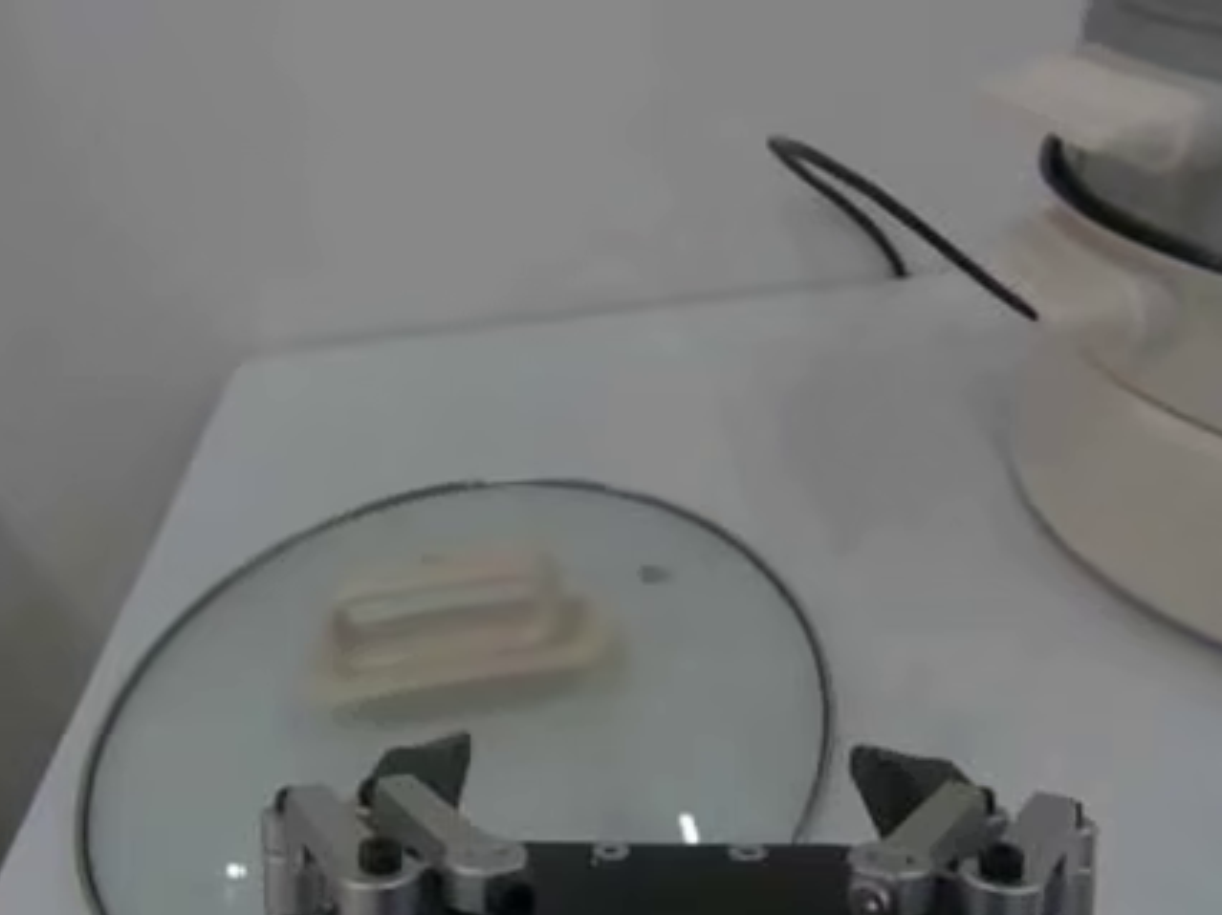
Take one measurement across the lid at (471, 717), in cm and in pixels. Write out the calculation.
Physical size ≈ 28.0 cm
Opposite edges: (84, 883), (780, 585)
Size in pixels = sqrt((780 - 84)^2 + (883 - 585)^2) = 757 px
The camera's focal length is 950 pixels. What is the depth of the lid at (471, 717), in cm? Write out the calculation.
Depth = focal length * physical size / size in pixels = 950 * 28.0 / 757 = 35.1 cm
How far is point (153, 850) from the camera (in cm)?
31.8
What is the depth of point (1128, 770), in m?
0.325
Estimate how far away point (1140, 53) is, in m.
0.309
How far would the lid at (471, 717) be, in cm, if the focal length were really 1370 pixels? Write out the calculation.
Depth = focal length * physical size / size in pixels = 1370 * 28.0 / 757 = 50.7 cm
